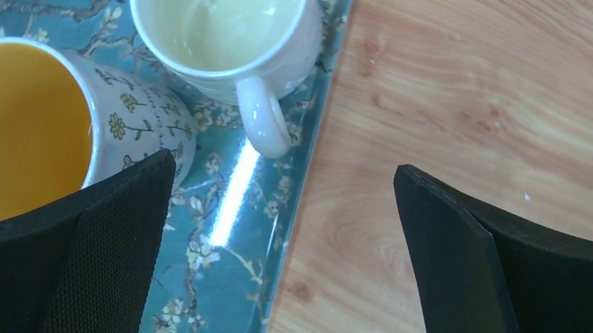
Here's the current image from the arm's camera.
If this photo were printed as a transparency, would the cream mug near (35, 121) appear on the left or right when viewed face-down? right
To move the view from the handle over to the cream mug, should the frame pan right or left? left
